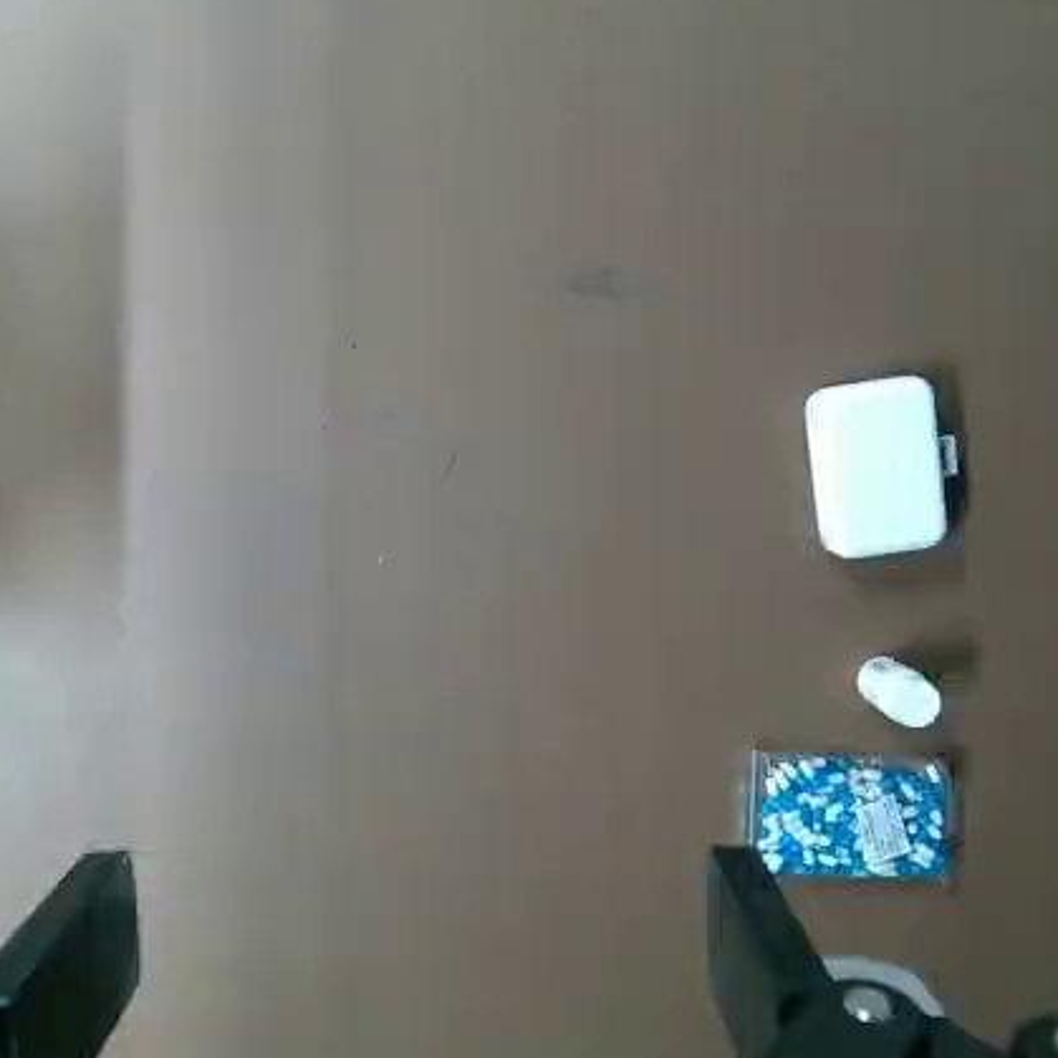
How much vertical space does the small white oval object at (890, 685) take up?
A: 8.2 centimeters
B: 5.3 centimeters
B: 5.3 centimeters
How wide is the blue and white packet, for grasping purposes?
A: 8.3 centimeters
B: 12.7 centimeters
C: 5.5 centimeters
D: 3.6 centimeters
A: 8.3 centimeters
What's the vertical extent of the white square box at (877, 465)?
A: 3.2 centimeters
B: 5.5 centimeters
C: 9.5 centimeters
A: 3.2 centimeters
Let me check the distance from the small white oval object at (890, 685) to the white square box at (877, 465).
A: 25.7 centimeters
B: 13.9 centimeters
B: 13.9 centimeters
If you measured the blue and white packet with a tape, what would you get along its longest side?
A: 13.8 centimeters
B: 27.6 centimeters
A: 13.8 centimeters
